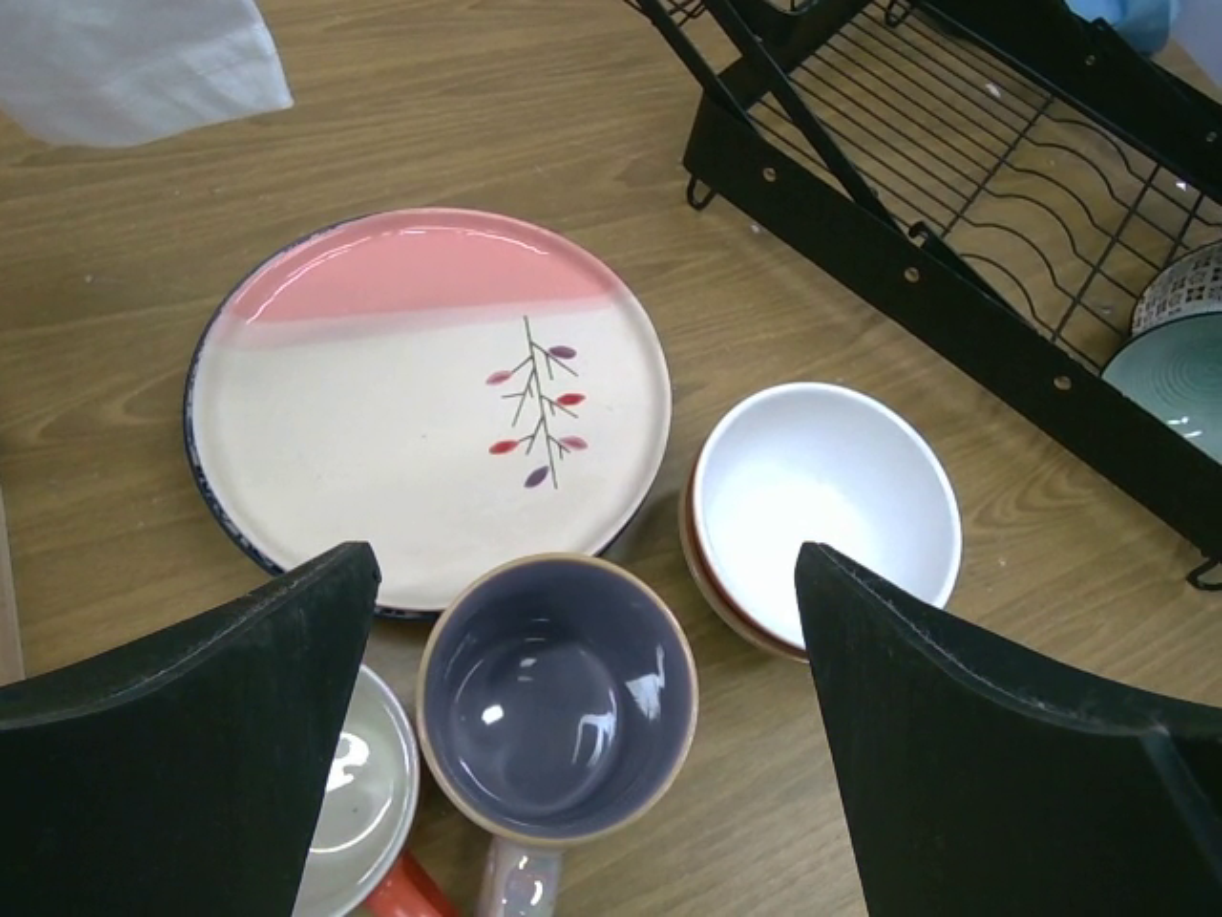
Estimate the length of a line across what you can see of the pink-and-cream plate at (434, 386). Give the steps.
Actual size ≈ 21.1 cm
Edge pixels: (201, 492), (647, 318)
Size in pixels = √((647 − 201)² + (492 − 318)²) = 479 px
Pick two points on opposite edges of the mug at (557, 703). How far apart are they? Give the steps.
Actual size ≈ 8.4 cm
Edge pixels: (510, 562), (601, 836)
Size in pixels = √((601 − 510)² + (836 − 562)²) = 289 px
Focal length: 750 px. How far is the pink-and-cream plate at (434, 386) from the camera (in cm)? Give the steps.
Distance from the camera = focal length × actual size ÷ size in pixels = 750 × 21.1 ÷ 479 = 33.0 cm
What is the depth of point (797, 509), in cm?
34.3
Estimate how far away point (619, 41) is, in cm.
51.9
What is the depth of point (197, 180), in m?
0.414
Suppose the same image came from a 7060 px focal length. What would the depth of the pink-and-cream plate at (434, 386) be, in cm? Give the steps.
Distance from the camera = focal length × actual size ÷ size in pixels = 7060 × 21.1 ÷ 479 = 311.0 cm
